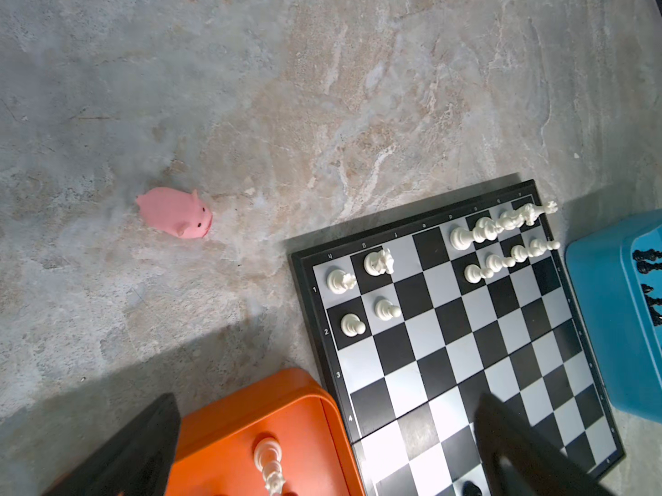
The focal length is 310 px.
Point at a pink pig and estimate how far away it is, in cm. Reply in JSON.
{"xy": [176, 212], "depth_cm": 21.1}
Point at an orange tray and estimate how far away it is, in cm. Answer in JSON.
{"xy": [218, 466], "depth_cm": 21.5}
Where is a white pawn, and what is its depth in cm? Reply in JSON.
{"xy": [340, 280], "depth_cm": 23.5}
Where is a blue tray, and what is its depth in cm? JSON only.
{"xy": [647, 352], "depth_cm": 29.8}
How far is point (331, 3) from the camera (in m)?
0.31
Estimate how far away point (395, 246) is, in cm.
26.9
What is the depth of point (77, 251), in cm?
21.2
